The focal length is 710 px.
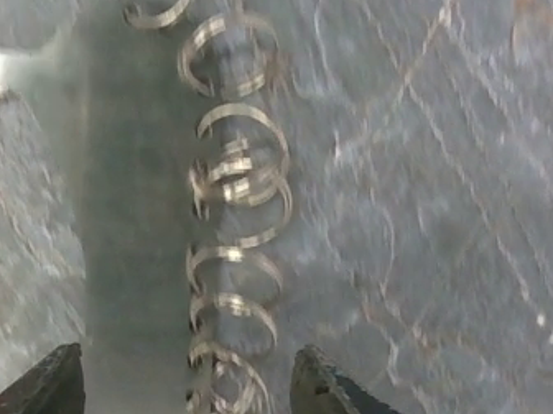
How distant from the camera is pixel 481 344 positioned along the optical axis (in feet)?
0.679

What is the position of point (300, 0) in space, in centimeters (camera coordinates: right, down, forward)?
(0.5, -5.1, 18.6)

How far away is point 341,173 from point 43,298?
0.084 m

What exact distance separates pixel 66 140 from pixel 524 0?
0.124 metres

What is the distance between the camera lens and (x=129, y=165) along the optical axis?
0.584 feet

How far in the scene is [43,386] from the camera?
10.9cm

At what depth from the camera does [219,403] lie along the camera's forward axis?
0.190 meters

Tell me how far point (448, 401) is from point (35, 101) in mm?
140

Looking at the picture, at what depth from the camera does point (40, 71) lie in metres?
0.170

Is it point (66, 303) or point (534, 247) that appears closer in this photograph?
point (66, 303)

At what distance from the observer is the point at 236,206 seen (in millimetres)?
186

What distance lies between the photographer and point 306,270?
192mm

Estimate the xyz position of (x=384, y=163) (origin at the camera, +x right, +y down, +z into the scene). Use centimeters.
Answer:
(2.8, -1.1, 19.5)

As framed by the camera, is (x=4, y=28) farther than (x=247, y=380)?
No

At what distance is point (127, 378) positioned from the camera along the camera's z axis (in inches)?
7.18

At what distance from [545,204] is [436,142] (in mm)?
37

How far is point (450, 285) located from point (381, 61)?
64mm

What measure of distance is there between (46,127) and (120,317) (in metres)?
0.052

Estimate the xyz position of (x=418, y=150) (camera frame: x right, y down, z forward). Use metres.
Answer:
(0.037, -0.014, 0.197)

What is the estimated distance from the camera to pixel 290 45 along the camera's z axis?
7.32 inches

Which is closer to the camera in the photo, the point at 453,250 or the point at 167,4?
the point at 167,4
